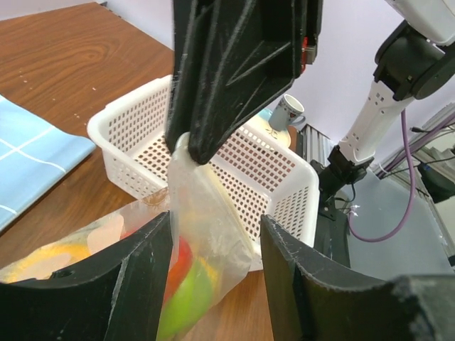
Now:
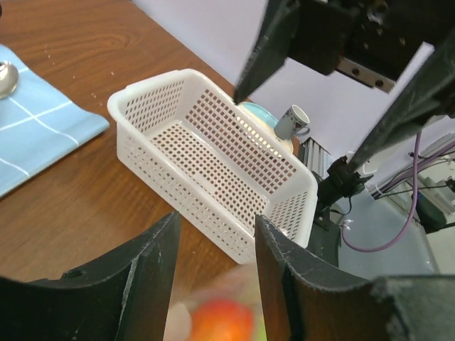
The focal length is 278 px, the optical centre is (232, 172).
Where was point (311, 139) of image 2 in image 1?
[308, 126]
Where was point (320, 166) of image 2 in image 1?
[320, 153]
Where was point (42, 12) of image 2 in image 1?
[12, 34]
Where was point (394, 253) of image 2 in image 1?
[405, 233]
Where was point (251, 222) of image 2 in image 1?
[254, 224]
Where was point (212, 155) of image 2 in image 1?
hidden
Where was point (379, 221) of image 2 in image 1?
[386, 201]
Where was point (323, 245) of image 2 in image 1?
[331, 236]
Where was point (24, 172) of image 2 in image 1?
[11, 211]
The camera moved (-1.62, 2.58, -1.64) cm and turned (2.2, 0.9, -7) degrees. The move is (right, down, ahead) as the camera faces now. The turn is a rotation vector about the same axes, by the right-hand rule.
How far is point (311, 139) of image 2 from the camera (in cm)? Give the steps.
Same point in image 1: (308, 126)
Lens distortion: small
With the camera's turn undone = (308, 126) rotated by (-2.2, -0.9, 7) degrees = (307, 146)
Disparity in y = 146 − 139 = 7 px, too small to triangulate
Estimated depth ≈ 96.8 cm
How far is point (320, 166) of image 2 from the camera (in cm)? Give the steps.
Same point in image 1: (320, 153)
Lens distortion: small
With the camera's turn undone = (320, 153) rotated by (-2.2, -0.9, 7) degrees = (316, 174)
Disparity in y = 174 − 166 = 8 px, too small to triangulate
Estimated depth ≈ 88.2 cm
